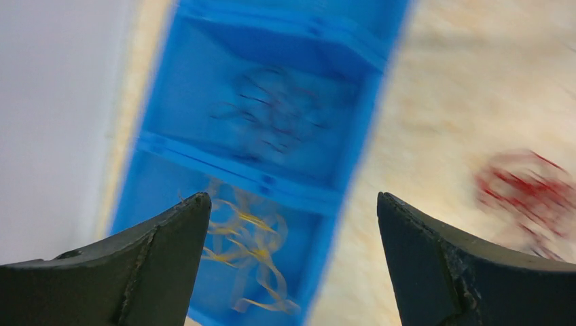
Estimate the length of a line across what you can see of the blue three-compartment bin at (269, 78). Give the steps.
Physical span ≈ 23.4 cm
Opposite edges: (144, 112), (350, 177)
Span in the image = √((350 - 144)² + (177 - 112)²) = 216 px
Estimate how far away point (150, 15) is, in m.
0.481
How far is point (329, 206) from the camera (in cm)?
28.9
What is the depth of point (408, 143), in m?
0.338
